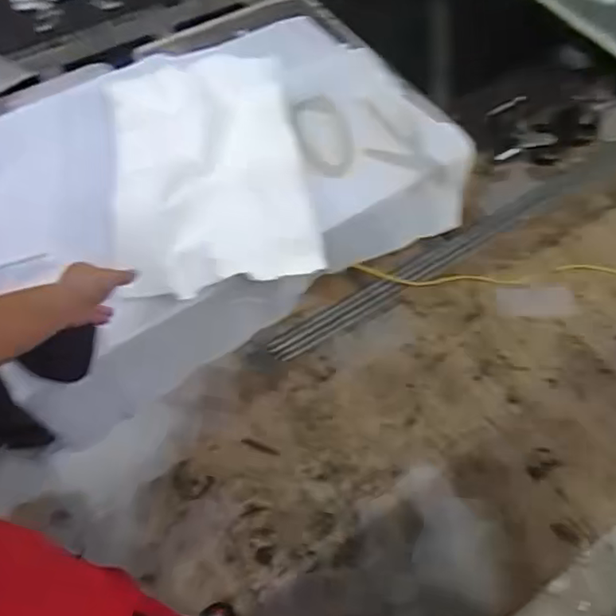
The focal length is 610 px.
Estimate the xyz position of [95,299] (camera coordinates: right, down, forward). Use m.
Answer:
(-0.259, -0.010, 0.740)

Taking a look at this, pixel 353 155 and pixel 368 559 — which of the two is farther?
pixel 368 559

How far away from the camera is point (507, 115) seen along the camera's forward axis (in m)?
2.261

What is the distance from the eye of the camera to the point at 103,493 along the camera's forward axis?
56.77 inches

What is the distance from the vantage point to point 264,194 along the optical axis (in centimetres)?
92.7

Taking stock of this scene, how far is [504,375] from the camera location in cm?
171.7

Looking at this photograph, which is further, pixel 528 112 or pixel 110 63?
pixel 528 112

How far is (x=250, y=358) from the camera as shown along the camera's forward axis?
5.537 feet

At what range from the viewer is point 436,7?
1560 mm

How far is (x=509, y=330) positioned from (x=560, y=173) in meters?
0.675

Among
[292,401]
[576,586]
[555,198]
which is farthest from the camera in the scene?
[555,198]

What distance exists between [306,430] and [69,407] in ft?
2.693

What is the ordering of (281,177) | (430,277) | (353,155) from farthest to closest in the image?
(430,277), (353,155), (281,177)

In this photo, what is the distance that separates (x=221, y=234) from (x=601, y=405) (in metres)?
1.283

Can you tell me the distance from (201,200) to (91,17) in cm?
51.8

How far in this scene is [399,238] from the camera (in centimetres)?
113.0

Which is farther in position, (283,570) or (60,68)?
(283,570)

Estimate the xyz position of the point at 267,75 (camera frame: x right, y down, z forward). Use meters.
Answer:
(-0.068, -0.392, 1.023)

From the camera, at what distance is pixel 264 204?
3.016ft

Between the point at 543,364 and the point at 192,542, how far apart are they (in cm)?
106.7

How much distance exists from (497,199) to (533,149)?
9.33 inches

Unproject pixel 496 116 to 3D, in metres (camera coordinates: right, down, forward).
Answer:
(0.705, -0.717, 2.272)

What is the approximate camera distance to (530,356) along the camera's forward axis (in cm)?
176.5
